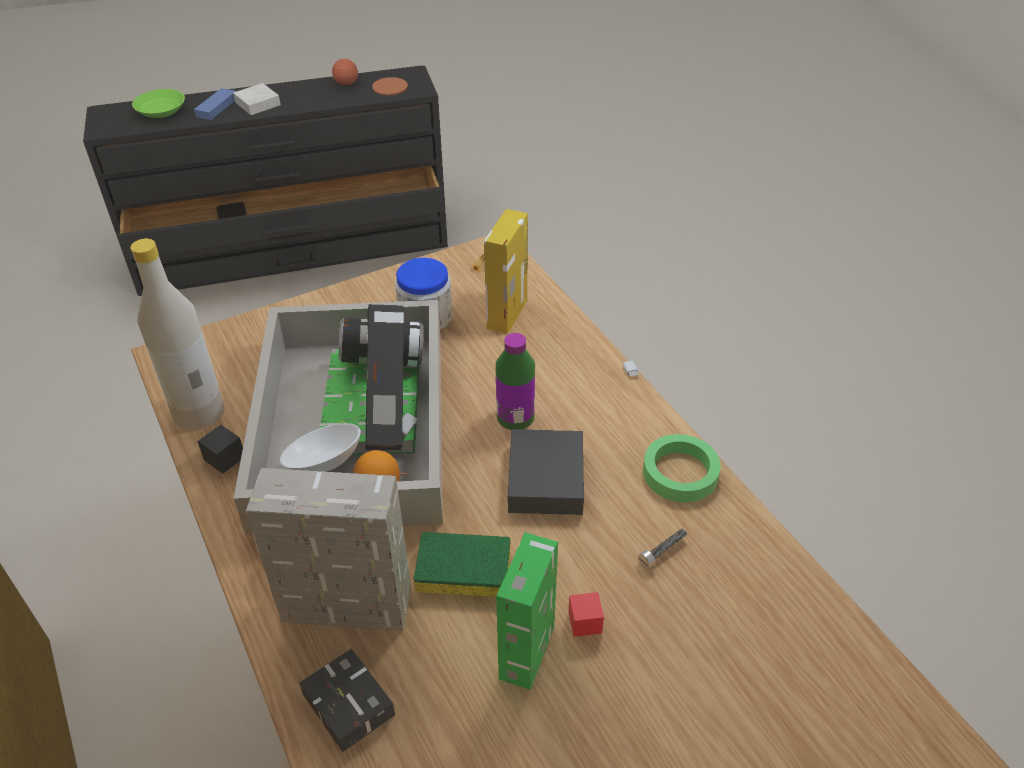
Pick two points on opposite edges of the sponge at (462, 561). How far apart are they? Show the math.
Physical span ≈ 7.7 cm
Edges: (460, 594), (464, 534)
Span in pixels = sqrt((464 - 460)^2 + (594 - 534)^2) = 60 px
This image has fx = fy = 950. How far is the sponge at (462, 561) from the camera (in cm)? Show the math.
Distance = focal length * physical span / span in pixels = 950 * 7.7 / 60 = 121.9 cm
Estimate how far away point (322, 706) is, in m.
1.050
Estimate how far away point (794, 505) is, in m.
2.079
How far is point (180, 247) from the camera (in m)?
2.417
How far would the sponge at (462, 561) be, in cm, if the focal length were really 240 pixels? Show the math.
Distance = focal length * physical span / span in pixels = 240 * 7.7 / 60 = 30.8 cm
